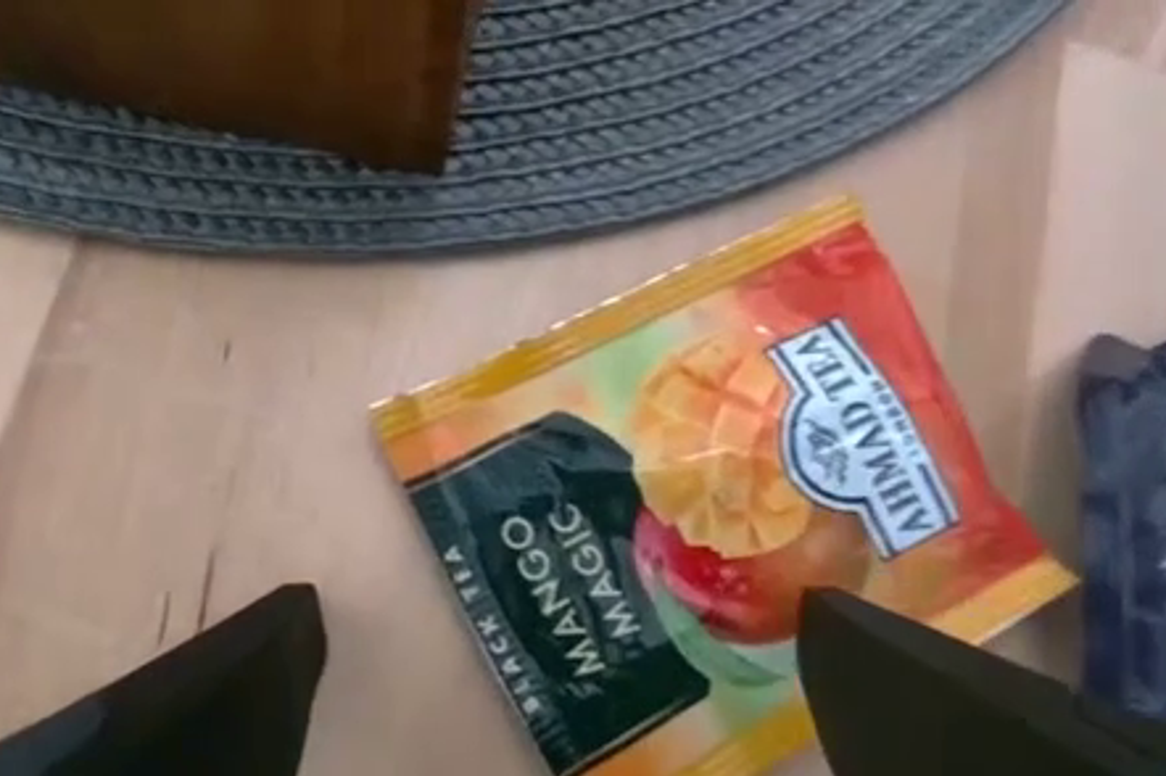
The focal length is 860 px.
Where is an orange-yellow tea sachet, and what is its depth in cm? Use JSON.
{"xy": [703, 457], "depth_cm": 10.3}
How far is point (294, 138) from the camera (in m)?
0.103
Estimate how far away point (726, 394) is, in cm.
10.5
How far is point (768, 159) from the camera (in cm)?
11.0
